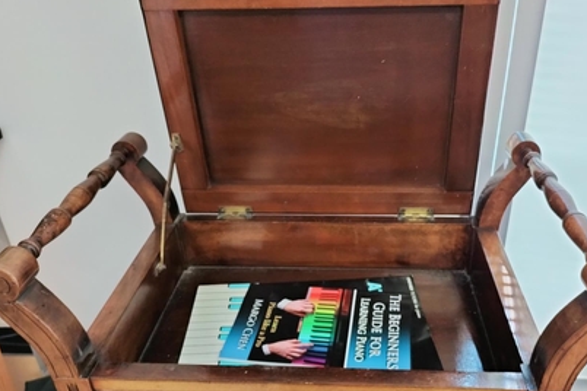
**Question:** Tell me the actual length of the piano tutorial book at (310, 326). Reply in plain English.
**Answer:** Best guess, 28 centimeters.

